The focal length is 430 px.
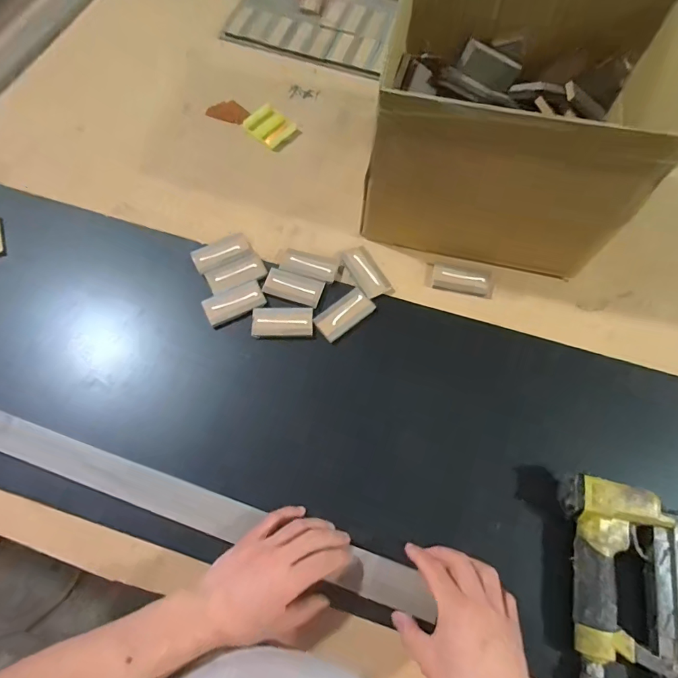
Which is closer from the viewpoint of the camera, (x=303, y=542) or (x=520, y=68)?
(x=303, y=542)

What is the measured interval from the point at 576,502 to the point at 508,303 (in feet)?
0.86

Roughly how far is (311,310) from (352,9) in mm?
556

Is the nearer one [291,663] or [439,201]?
[291,663]

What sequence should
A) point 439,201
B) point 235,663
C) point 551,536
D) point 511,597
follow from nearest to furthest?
point 235,663 < point 511,597 < point 551,536 < point 439,201

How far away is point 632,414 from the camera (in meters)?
0.56

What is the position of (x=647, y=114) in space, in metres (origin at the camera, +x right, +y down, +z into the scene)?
(0.364, -0.265, 0.499)

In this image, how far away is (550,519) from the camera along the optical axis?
488 mm

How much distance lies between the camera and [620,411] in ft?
1.85

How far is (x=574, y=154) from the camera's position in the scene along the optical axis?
1.559 ft

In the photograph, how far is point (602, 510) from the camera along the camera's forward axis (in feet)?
1.50

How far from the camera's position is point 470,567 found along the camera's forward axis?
43.0 cm

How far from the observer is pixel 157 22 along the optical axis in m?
0.63

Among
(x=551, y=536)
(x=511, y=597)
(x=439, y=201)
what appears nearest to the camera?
(x=511, y=597)

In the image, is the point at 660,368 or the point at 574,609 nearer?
the point at 574,609

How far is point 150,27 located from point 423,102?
1.477ft

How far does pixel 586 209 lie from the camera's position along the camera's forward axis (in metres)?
0.50

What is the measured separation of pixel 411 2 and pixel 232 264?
421 millimetres

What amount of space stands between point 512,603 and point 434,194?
46.0 centimetres

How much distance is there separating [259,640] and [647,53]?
0.79 m

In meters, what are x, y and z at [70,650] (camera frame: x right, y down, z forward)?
(-0.207, 0.239, 0.336)

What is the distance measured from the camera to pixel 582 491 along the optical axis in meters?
0.47

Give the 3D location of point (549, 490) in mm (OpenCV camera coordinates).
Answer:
(240, 173, 496)
